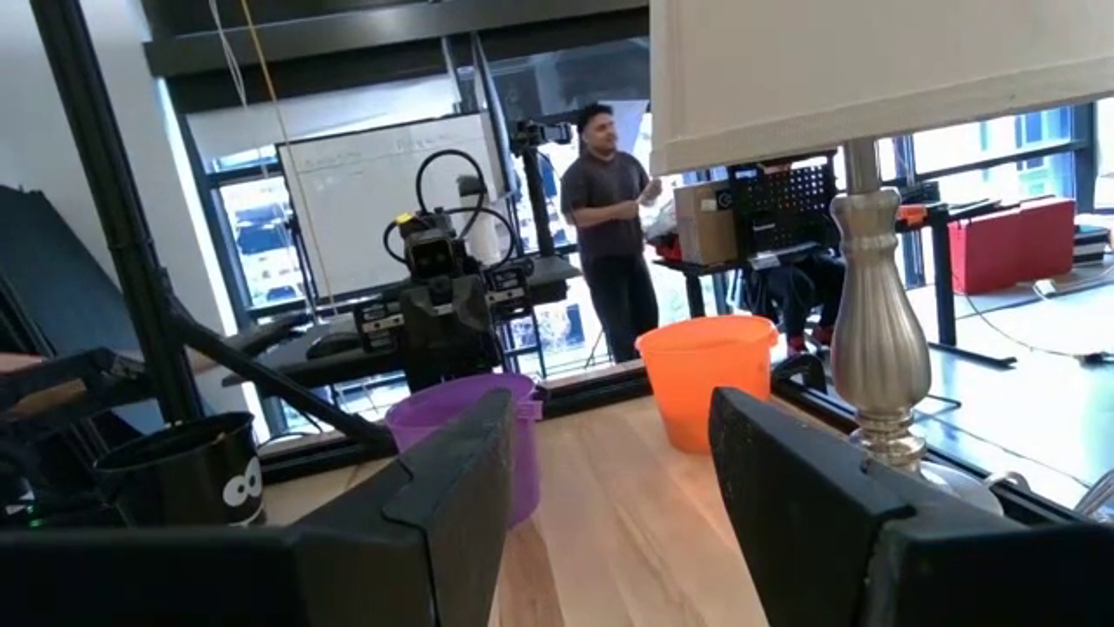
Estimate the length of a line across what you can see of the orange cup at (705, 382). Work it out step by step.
Physical size ≈ 12.6 cm
Edge pixels: (655, 399), (771, 361)
Size in pixels = sqrt((771 - 655)^2 + (399 - 361)^2) = 122 px
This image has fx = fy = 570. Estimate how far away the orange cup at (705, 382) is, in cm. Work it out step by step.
Depth = focal length * physical size / size in pixels = 570 * 12.6 / 122 = 58.9 cm
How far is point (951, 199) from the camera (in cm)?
292.3
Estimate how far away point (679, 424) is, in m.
0.60
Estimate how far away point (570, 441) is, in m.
0.69
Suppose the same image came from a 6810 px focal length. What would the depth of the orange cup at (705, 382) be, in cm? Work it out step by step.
Depth = focal length * physical size / size in pixels = 6810 * 12.6 / 122 = 703.3 cm
